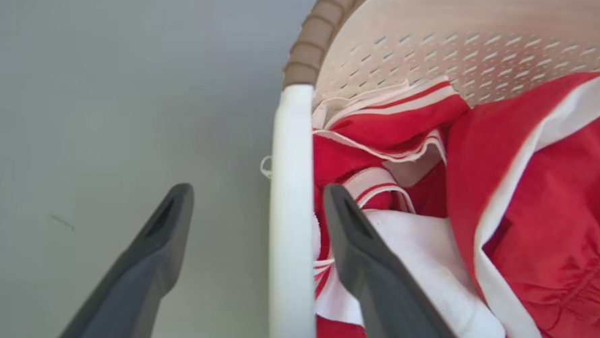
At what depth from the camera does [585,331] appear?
0.660 feet

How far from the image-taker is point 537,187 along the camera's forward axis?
17.3 centimetres

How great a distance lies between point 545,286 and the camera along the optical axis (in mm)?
182

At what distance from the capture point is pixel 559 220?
17.2 cm

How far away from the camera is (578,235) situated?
171mm

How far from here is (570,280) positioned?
18.1cm
